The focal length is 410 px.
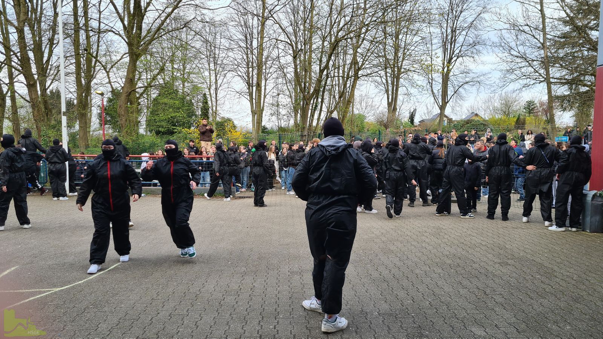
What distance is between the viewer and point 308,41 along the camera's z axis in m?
18.6

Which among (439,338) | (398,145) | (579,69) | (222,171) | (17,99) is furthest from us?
(17,99)

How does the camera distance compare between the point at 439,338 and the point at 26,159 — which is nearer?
the point at 439,338

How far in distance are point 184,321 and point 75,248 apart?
13.9 feet

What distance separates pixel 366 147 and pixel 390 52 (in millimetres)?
9923

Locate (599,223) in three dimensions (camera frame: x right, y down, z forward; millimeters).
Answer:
(6242, 1125, 8609)

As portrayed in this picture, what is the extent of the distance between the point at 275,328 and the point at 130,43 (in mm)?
19686

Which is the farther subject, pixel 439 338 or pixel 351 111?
pixel 351 111

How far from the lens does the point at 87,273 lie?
5.90 m

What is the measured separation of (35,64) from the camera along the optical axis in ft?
71.4

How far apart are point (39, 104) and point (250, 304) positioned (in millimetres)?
21747

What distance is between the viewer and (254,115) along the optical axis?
31.1m

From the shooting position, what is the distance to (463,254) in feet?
22.6

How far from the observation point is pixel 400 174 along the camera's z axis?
10523 mm

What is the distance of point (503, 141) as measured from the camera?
1022 cm

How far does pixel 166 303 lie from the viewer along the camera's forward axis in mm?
4711

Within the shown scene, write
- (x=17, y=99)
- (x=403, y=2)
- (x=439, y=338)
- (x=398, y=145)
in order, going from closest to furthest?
(x=439, y=338)
(x=398, y=145)
(x=403, y=2)
(x=17, y=99)

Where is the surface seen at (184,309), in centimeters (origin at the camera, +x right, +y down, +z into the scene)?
(-129, 154, 453)

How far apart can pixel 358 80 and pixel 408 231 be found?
49.8 ft

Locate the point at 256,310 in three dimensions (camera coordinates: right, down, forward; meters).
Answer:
(-0.49, 1.54, 4.48)

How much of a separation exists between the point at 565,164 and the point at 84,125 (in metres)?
23.3

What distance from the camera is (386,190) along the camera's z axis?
10742mm

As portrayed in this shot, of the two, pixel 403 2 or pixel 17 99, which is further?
pixel 17 99
